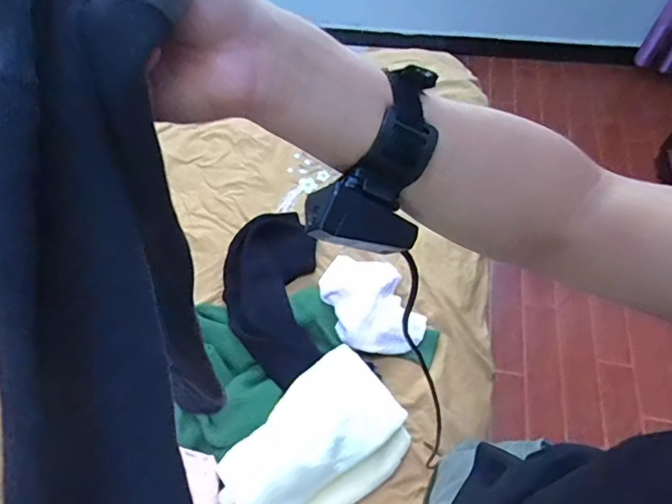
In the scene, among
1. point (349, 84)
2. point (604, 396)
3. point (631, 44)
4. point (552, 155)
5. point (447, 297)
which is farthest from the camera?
point (631, 44)

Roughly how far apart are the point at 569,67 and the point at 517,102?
23.4 centimetres

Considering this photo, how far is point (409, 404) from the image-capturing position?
0.950 meters

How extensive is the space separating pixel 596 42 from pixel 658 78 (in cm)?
42.5

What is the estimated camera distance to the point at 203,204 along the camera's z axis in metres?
1.184

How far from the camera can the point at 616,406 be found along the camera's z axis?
1.419m

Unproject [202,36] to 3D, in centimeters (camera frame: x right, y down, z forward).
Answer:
(-6.7, -10.8, 24.9)

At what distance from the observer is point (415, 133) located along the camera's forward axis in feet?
0.978

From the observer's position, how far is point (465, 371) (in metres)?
1.001

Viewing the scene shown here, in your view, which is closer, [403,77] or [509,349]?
[403,77]

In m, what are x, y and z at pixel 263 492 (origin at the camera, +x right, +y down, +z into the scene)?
(-0.119, 0.390, 0.816)

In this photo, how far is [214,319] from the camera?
1.022 metres

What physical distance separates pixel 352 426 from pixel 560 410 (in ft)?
2.778

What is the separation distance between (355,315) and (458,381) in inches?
9.05

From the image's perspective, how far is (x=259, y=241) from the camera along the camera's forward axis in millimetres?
1081

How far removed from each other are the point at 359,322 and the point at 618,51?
1.758 meters

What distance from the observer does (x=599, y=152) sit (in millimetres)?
2592

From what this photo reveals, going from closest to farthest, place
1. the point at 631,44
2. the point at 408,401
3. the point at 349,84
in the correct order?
the point at 349,84, the point at 408,401, the point at 631,44

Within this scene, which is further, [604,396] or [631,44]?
[631,44]

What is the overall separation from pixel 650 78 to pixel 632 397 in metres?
1.499

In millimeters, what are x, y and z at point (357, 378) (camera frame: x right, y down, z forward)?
(36, 227, 917)

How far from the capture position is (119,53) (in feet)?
0.675

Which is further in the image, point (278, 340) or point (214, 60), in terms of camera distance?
point (278, 340)
